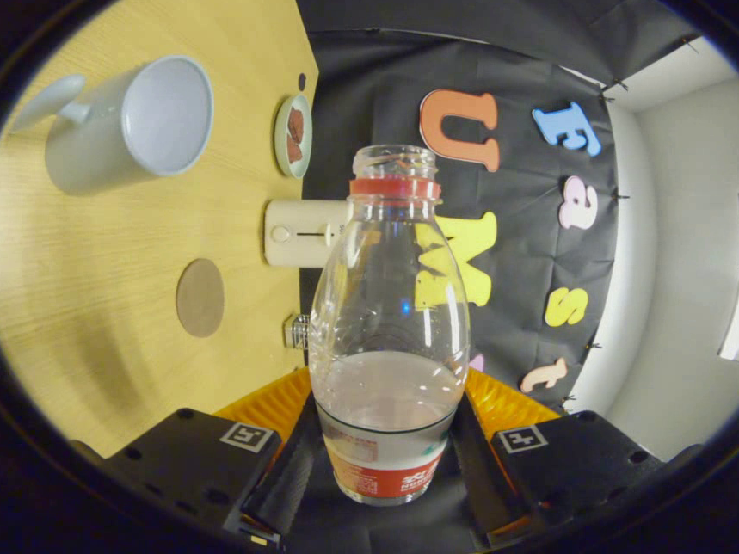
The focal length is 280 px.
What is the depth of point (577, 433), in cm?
5.2
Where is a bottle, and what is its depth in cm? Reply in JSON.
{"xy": [389, 341], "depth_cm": 8.0}
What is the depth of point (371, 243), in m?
0.086
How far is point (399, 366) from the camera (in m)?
0.080
